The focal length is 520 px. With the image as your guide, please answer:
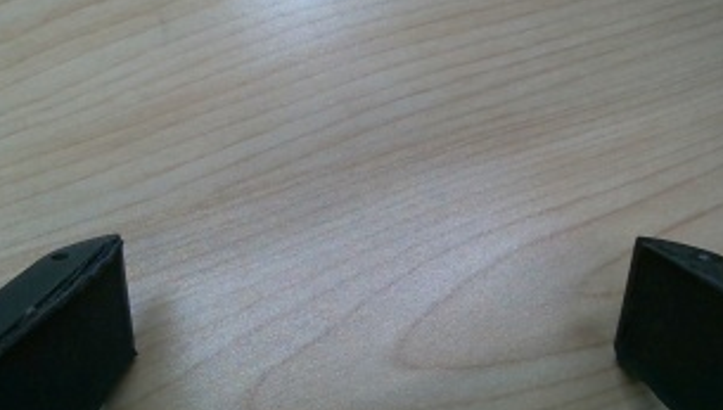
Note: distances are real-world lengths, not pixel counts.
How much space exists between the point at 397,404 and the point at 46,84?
111 millimetres

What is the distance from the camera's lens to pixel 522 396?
0.308 feet

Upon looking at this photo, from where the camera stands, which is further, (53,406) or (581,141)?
(581,141)

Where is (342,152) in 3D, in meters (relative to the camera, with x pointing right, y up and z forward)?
(-0.004, 0.012, 0.117)

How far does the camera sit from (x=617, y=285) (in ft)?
0.346

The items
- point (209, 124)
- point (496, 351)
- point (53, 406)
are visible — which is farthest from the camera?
point (209, 124)

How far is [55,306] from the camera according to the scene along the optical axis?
61 millimetres

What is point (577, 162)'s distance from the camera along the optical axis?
120 mm

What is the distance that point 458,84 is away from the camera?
0.129 metres

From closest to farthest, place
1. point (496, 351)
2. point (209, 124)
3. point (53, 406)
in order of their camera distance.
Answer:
point (53, 406) → point (496, 351) → point (209, 124)

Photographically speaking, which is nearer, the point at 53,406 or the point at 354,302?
the point at 53,406

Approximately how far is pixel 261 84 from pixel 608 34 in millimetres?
91

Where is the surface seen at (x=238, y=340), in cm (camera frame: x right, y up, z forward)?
(-2.3, -2.6, 9.5)

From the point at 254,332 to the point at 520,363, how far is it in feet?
0.165

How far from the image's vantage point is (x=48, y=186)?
109 mm

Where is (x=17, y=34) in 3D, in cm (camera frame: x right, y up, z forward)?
(-8.9, 4.4, 12.9)

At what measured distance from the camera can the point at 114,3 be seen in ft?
0.446

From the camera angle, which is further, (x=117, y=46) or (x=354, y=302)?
(x=117, y=46)

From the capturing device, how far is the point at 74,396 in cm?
6.4

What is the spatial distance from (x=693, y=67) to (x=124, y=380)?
15.0 cm

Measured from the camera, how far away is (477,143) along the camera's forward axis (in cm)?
12.1

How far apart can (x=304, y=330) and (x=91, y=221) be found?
0.168 feet

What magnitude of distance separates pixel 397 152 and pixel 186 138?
4.8 cm
